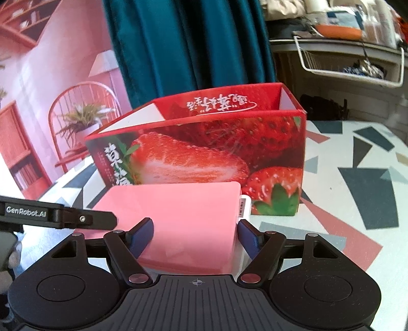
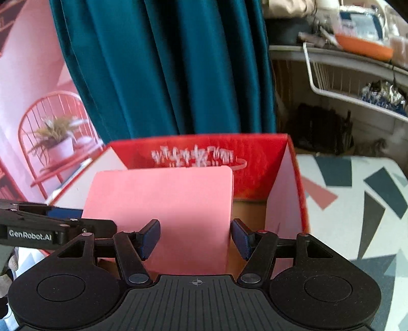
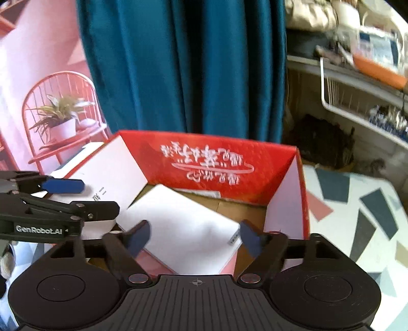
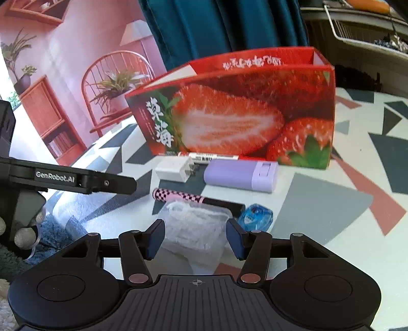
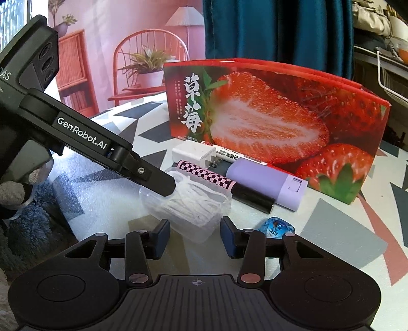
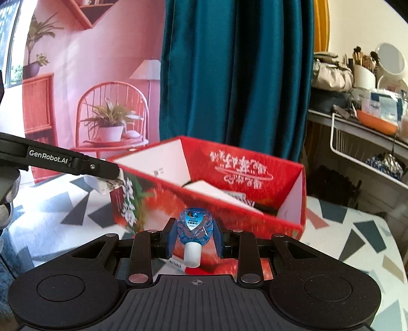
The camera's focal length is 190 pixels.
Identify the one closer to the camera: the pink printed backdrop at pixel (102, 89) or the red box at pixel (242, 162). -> red box
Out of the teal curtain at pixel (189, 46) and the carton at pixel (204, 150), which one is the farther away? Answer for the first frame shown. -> teal curtain
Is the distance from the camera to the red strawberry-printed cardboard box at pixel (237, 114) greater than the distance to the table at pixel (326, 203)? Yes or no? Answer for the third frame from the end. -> yes
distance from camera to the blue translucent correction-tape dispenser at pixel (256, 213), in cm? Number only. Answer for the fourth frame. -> 17.3
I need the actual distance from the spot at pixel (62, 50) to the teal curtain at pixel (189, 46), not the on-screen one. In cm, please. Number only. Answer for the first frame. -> 73.5
